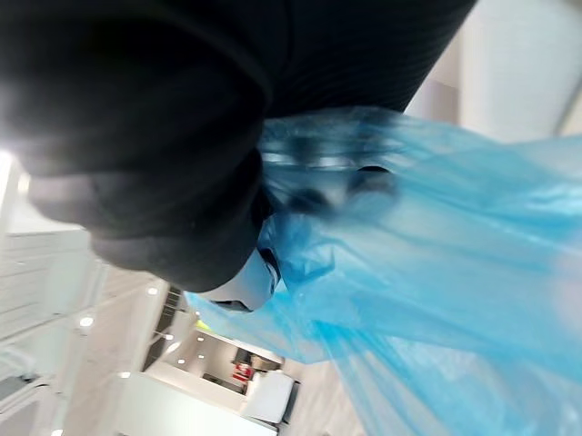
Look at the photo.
<question>From this vantage point, how far off is pixel 208,172? Round it. Don't use digits.</question>
<answer>Three inches.</answer>
<question>Estimate how far from the lens pixel 226,154 is. Round it. Don't use digits.</question>
<answer>Three inches.</answer>
<question>How far does pixel 235,154 lie from the point of view of this shot? Round it. Don't use digits.</question>
<answer>Three inches.</answer>
<question>Please estimate how far pixel 105,196 lies from pixel 279,36. Round it. Don't use digits.</question>
<answer>Two inches.</answer>
